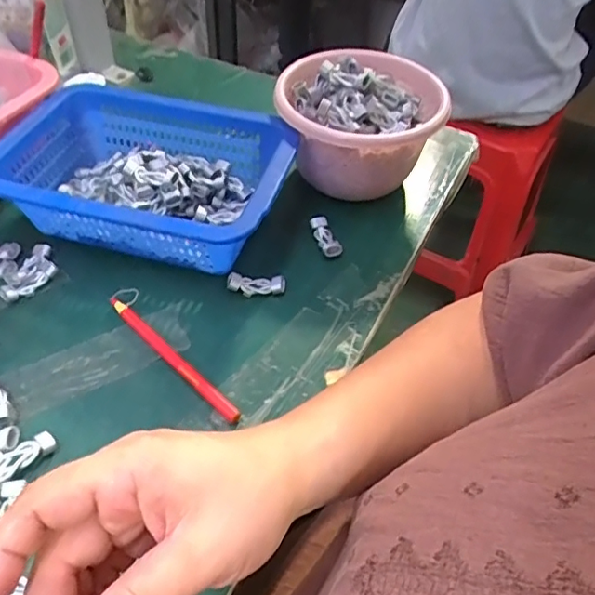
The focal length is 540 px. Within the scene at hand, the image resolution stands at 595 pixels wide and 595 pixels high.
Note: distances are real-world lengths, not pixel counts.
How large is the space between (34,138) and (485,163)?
0.806m

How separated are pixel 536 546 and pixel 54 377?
31.7 centimetres

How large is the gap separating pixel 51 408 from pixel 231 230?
0.166 metres

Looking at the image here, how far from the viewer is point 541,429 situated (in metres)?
0.210

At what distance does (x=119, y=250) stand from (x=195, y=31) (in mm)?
1389

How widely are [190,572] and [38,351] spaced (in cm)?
24.7

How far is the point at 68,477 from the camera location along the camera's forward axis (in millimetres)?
204

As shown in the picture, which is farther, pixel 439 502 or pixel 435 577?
pixel 439 502

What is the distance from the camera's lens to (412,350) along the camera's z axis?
0.308 metres

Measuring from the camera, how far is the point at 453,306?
0.346 metres

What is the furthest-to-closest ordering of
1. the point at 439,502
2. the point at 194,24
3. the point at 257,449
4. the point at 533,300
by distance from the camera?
the point at 194,24 > the point at 533,300 > the point at 257,449 > the point at 439,502

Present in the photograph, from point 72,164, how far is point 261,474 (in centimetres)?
37.1

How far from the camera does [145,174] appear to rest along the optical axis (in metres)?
0.438

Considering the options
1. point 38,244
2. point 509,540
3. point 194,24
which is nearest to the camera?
point 509,540

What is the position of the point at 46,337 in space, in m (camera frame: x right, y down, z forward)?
(-0.182, 0.029, 0.396)

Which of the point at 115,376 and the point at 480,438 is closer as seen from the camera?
the point at 480,438

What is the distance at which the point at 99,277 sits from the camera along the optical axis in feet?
1.419

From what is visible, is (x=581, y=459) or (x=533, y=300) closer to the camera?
(x=581, y=459)

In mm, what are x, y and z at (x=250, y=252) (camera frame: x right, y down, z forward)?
(-38, -36, 439)

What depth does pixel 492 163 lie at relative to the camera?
101.2 cm

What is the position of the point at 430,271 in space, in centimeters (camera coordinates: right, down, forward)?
(30.0, -5.8, 122.7)

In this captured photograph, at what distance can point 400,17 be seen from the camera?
858 mm

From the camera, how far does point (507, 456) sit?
0.675 feet
